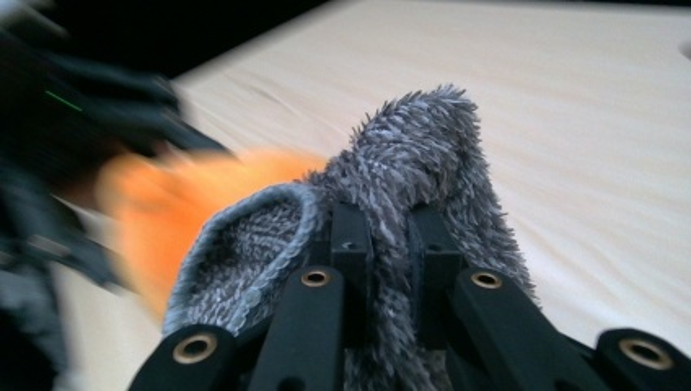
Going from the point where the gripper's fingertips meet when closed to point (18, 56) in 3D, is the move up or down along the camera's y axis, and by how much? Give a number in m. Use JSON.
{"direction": "up", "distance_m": 0.068}

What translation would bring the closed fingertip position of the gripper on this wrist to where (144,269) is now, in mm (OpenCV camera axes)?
(-90, 24, 31)

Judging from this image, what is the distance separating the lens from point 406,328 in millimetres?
79

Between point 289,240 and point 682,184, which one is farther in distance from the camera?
point 682,184

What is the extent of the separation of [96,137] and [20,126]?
3.0 centimetres

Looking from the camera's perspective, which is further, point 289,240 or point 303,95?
point 303,95

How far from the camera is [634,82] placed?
0.30 meters

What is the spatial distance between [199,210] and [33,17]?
0.13 metres

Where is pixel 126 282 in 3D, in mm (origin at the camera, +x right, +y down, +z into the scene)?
(-91, 36, 146)

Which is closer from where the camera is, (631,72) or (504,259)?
(504,259)

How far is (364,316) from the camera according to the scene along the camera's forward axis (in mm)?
76

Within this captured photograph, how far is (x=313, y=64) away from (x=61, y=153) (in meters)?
0.37

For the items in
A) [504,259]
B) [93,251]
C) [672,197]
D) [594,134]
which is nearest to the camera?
[504,259]

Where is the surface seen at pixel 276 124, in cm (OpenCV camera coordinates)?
(-7.6, -7.8, 39.1)

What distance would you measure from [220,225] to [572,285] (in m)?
0.18

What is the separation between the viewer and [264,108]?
16.88 inches

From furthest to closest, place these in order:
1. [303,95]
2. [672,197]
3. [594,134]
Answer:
[303,95] > [594,134] > [672,197]

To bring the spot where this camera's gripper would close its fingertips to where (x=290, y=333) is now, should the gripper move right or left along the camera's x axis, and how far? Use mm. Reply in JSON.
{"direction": "left", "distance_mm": 17}

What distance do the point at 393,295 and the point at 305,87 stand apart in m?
0.40

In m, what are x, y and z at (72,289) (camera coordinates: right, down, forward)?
(-0.212, 0.073, 0.273)

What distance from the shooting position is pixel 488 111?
319 millimetres

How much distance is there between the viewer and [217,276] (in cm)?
9.3

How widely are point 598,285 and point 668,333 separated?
0.03m

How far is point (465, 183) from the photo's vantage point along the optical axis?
0.10 meters

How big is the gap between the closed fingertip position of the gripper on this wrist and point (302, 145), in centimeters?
24.6

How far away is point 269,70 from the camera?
1.689ft

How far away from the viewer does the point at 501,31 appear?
0.43 m
